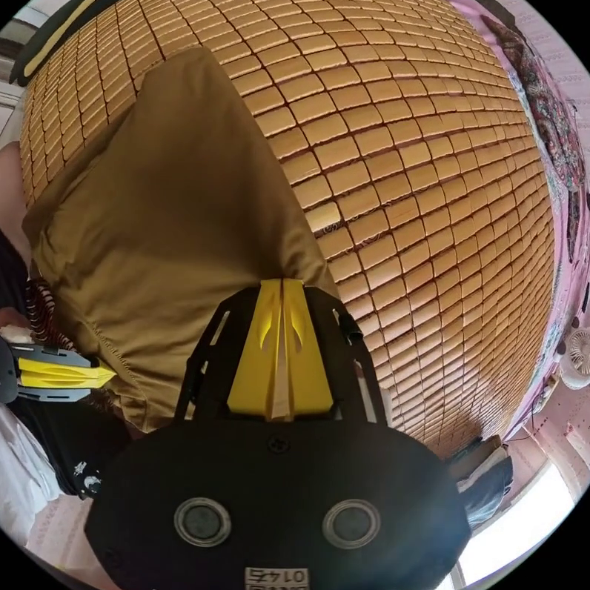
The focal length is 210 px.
How far away from the viewer does the point at [121, 311] sit? Give it in inches. Number only. Answer: 6.2
Give me the range from the camera to the point at [158, 333]. Give it in inches. Number only. Answer: 6.6
Please verify whether the lens is less than 4 in from the point at [129, 315]. Yes or no? Answer: No
Distance of the point at [113, 313] from camera < 3 in? Yes or no? Answer: No
